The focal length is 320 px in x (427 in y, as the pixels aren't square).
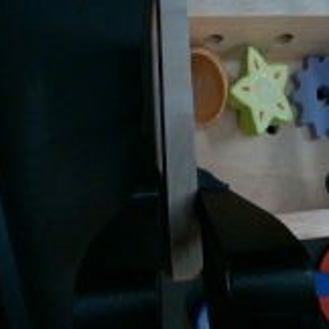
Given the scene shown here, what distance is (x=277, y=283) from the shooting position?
7.3cm

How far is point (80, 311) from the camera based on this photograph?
7.2 centimetres

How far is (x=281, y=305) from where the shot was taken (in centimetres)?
7.3

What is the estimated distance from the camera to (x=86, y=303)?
7.2 cm

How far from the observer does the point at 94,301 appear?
0.238ft

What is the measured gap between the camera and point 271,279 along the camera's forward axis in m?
0.07
